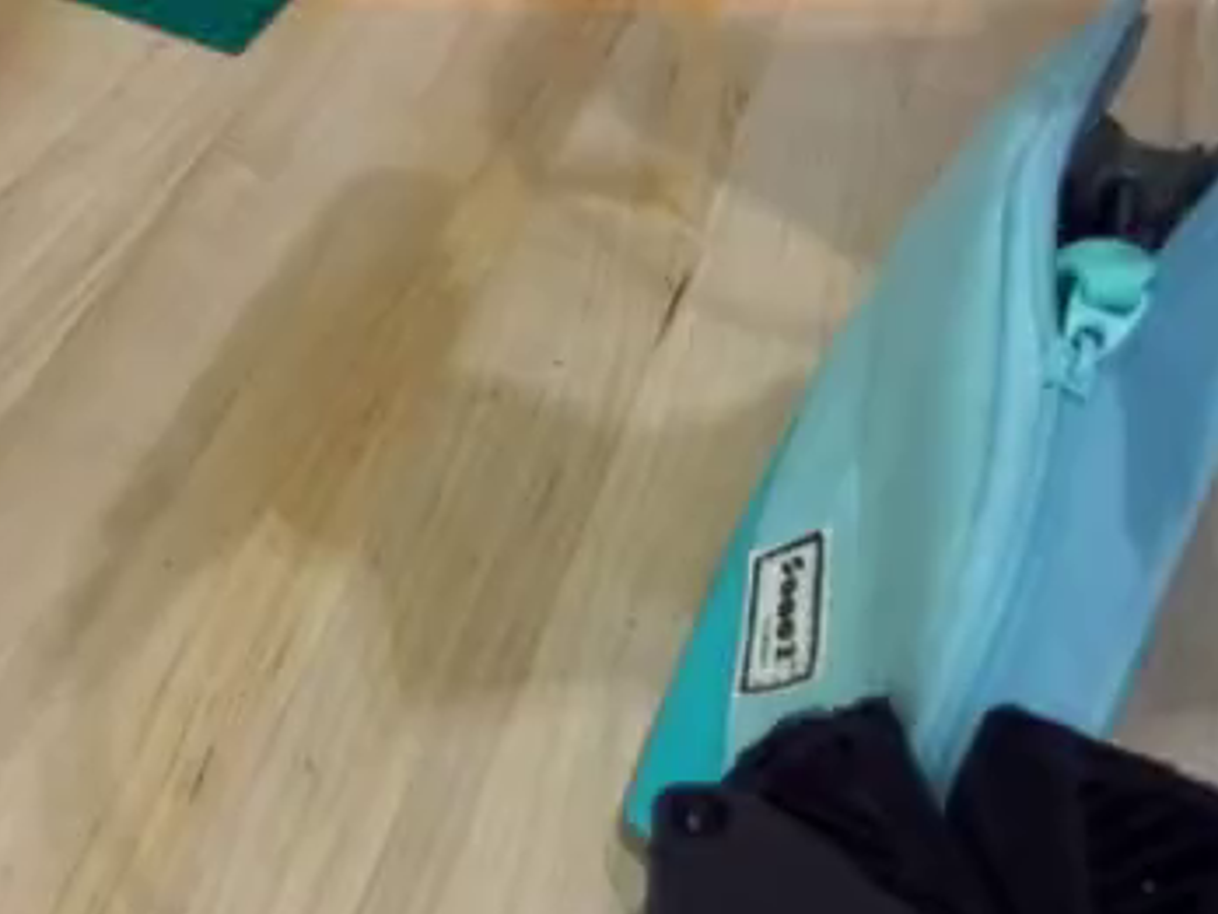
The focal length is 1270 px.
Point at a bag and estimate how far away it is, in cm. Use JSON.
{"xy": [967, 523], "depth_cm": 21.2}
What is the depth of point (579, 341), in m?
0.332
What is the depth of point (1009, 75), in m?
0.416
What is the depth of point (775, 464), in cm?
28.3
